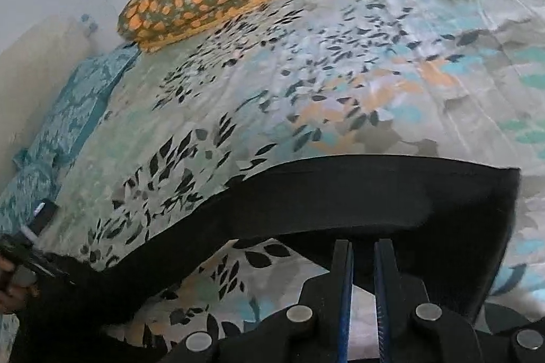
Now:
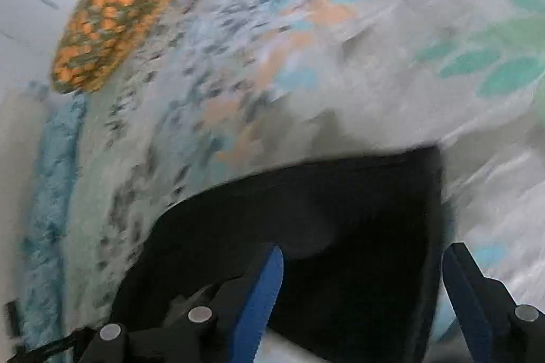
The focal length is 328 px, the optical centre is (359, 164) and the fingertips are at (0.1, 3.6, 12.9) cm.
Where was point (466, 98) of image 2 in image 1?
[529, 156]
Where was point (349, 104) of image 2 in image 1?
[445, 141]
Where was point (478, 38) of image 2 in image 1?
[542, 125]
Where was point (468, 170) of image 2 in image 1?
[526, 196]
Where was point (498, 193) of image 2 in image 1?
[543, 211]
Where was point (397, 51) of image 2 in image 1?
[486, 117]
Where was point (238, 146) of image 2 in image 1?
[340, 143]
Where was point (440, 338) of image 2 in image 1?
[496, 291]
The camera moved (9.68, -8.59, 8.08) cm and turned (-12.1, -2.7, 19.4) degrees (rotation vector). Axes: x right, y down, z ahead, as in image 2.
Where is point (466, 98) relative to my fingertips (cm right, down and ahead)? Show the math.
Same point in image 1: (529, 156)
Lens distortion: too large to triangulate
Estimated depth: about 20.4 cm
Right of the camera: about 7.0 cm
Down from the camera: about -4.4 cm
From the fingertips = (right, down, depth) - fingertips = (7.0, -4.4, 20.4) - (0.1, 3.6, 12.9) = (6.9, -8.0, 7.5) cm
Between the fingers? no
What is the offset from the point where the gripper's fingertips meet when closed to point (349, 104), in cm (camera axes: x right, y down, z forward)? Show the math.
Same point in image 1: (445, 141)
Lens distortion: small
With the camera's turn undone = (445, 141) rotated by (12.1, 2.7, -19.4) degrees = (441, 38)
Disparity in x = 441 - 349 = 92 px
Pixels from centre = 441 - 359 = 82 px
Depth = (focal length * move right - pixels from centre * move ahead) / disparity = (328 * 9.68 - 82 * 8.08) / 92 = (3175.04 - 662.56) / 92 = 2512.48 / 92 = 27.3 cm
Right of the camera = (x - centre x) * depth / focal length = (349 - 359) * 27.3 / 328 = -0.8 cm
Down from the camera = (y - centre y) * depth / focal length = (104 - 164) * 27.3 / 328 = -5.0 cm
From the fingertips = (right, down, depth) - fingertips = (-0.8, -5.0, 27.3) - (0.1, 3.6, 12.9) = (-0.9, -8.6, 14.4) cm
Between the fingers? no
